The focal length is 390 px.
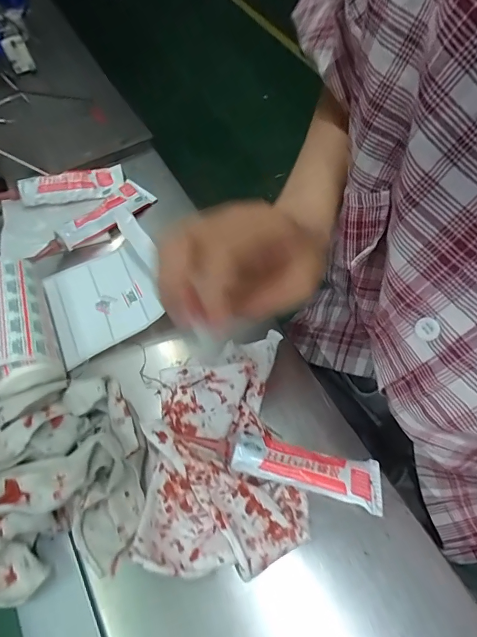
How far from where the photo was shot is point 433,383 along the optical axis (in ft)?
0.721

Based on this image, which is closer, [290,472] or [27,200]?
[290,472]

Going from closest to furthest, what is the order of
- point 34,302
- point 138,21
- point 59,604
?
point 59,604, point 34,302, point 138,21

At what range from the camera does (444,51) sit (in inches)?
6.50

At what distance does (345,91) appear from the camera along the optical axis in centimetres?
28.9

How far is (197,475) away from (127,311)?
6.22 inches

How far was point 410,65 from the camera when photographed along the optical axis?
0.649 ft

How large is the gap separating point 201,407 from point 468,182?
22.1 cm

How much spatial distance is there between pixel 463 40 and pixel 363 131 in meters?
0.067

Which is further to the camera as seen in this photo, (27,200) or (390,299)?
(27,200)

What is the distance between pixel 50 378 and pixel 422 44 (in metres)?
0.312

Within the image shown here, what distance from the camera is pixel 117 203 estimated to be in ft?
1.317

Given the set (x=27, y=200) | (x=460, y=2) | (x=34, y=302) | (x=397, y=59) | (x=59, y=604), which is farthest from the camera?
(x=27, y=200)

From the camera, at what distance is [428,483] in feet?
1.098

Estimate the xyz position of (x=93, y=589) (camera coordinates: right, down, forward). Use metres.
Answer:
(-0.097, 0.182, 0.249)

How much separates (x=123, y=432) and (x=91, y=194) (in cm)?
27.1

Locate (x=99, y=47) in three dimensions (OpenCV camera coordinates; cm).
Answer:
(-26.3, -50.7, 74.1)

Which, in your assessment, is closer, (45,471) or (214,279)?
(214,279)

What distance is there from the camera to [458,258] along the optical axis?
0.631 ft

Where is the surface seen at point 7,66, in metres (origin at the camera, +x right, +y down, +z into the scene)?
(-0.308, -0.334, 0.519)

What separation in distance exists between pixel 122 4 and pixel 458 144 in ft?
2.415

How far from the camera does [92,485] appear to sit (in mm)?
271

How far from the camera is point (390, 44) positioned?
7.90 inches
